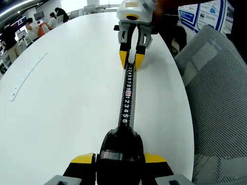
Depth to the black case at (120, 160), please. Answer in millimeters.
It's about 69 mm away.
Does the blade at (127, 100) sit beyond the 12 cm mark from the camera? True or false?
true
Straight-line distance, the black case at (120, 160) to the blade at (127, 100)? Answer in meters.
About 0.144 m, straight-line.
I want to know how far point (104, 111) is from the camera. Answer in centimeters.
19.3 cm or so.
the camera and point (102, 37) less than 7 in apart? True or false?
false
